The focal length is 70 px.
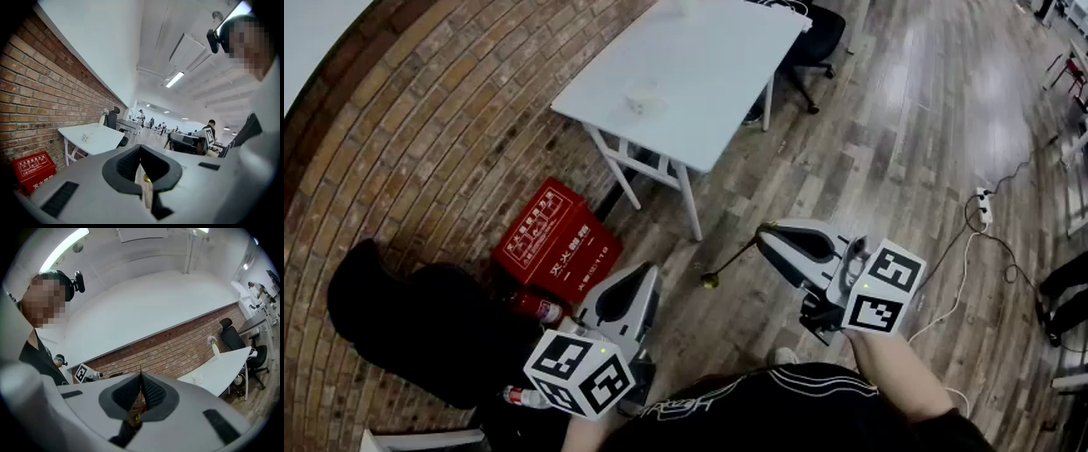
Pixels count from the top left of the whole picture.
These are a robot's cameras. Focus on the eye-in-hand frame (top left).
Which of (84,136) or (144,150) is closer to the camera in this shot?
(144,150)

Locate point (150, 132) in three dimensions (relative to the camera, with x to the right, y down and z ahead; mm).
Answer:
(878, 1734, 5268)

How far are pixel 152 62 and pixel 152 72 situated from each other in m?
0.426

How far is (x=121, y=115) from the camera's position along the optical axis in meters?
3.256

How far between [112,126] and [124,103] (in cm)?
107.0

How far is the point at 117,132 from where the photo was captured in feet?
3.735

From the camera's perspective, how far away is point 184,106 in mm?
3895

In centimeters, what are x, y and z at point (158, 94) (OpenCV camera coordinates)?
(115.1, -106.7, 385.6)

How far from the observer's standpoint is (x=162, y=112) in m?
5.116

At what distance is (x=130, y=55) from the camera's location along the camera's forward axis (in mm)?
1255

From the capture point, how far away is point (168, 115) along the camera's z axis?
16.639 ft

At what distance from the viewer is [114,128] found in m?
1.692

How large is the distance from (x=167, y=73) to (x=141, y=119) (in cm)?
299.3

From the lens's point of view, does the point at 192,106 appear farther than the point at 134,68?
Yes

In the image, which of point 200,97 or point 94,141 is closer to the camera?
point 94,141

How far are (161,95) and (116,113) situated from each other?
3075 mm

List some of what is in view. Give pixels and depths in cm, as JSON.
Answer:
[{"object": "cup", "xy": [87, 138], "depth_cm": 47.9}]

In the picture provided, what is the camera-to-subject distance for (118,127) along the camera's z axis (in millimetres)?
3174
